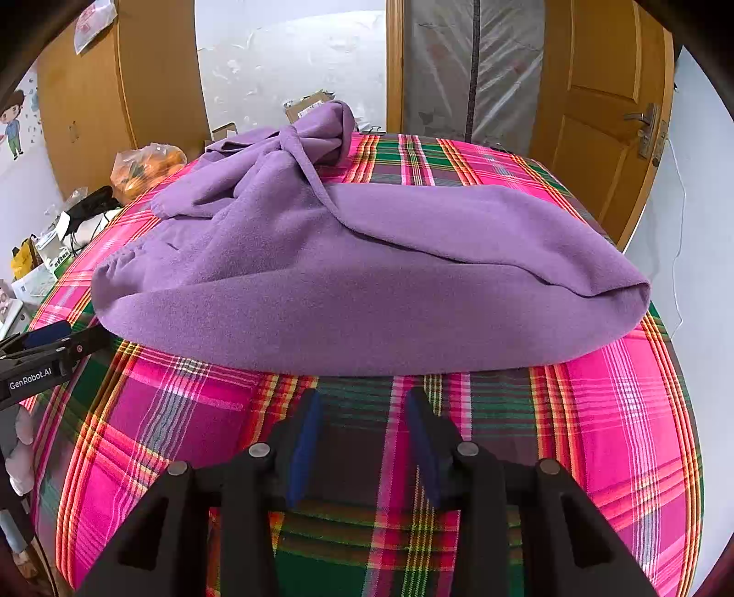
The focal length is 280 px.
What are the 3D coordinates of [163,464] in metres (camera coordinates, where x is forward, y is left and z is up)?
(0.102, 0.103, -0.072)

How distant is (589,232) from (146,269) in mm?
363

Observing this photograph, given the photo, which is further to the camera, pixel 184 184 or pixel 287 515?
pixel 184 184

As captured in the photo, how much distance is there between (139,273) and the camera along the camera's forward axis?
18.5 cm

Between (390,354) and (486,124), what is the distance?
1.691 metres

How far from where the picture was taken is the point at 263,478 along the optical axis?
2.65 inches

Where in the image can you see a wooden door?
[601, 115]

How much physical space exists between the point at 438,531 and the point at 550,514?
0.058 m

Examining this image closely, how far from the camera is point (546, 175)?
37.8 cm

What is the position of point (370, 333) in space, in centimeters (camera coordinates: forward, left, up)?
(14.3, -0.3, -0.6)

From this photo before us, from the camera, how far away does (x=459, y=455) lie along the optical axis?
74 mm

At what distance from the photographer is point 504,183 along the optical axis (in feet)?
1.040

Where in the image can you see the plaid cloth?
(619,413)

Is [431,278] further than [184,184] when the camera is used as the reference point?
No

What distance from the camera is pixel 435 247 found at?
18.8 cm

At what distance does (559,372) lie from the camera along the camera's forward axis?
13.3 centimetres

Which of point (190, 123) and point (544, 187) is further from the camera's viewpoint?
point (190, 123)

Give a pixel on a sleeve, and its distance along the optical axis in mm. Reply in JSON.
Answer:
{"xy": [317, 179], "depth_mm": 194}

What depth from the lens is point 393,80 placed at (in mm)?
903

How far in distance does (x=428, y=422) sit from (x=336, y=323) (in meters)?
0.073
